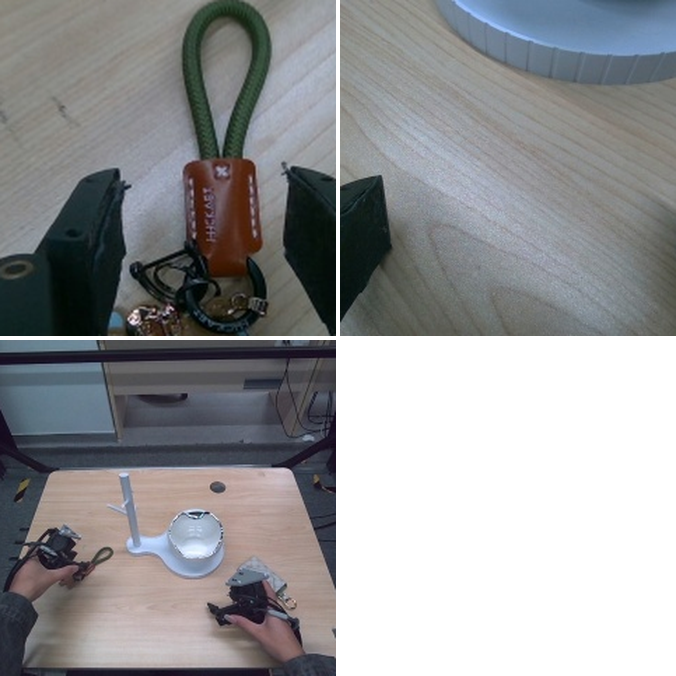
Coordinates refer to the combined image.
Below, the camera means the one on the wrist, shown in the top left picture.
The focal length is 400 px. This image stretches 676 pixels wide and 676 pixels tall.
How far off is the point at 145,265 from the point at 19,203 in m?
0.054

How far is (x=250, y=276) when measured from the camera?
134 mm

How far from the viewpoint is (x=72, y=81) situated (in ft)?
0.521

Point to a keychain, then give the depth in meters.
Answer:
(218, 205), 0.134 meters

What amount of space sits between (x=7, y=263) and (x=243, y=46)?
125 mm

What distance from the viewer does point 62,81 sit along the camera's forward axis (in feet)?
0.522

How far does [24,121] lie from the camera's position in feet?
0.512

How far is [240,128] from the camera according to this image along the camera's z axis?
146mm

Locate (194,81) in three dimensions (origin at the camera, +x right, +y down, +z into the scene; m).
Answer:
(0.010, -0.033, 0.150)

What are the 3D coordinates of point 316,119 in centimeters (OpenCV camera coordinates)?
(5.7, -1.8, 15.1)

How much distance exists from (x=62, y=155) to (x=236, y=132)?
66 mm

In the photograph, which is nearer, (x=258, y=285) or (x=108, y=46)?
(x=258, y=285)

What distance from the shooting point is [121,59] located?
0.160 metres

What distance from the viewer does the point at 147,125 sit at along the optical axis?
0.154 meters

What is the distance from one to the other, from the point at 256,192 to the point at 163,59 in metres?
0.065

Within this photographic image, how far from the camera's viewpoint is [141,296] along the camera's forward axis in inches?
5.46

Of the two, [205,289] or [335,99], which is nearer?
[205,289]
